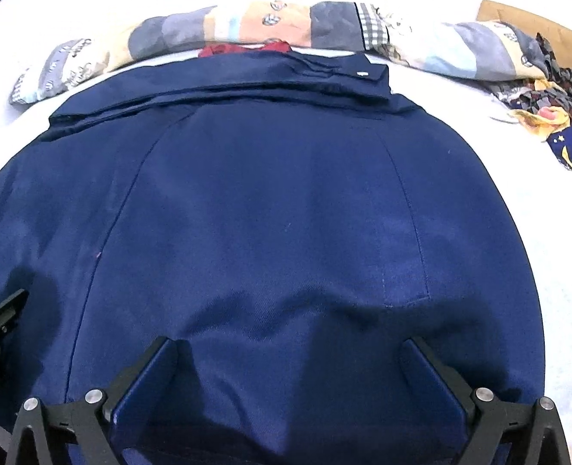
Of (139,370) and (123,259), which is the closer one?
(139,370)

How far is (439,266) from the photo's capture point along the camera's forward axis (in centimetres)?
11.3

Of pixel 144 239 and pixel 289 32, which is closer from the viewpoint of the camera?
pixel 144 239

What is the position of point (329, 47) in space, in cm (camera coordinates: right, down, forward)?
(9.8, -42.8, 49.5)

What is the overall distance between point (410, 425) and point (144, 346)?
0.374ft

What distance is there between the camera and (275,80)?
251 mm

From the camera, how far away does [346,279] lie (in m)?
0.112

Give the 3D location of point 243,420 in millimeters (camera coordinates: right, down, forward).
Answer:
(-16, 69, 79)

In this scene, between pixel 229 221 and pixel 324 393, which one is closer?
pixel 324 393

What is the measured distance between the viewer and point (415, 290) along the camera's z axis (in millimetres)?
107

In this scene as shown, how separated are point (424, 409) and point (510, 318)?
0.067m

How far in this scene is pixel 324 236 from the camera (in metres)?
0.127

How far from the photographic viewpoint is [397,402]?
79 mm

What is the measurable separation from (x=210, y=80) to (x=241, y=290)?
0.262 meters

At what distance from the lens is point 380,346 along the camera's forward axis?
0.312 ft

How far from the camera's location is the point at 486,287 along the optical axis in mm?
102

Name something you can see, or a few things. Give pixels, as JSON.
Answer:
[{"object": "white bed", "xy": [562, 269]}]
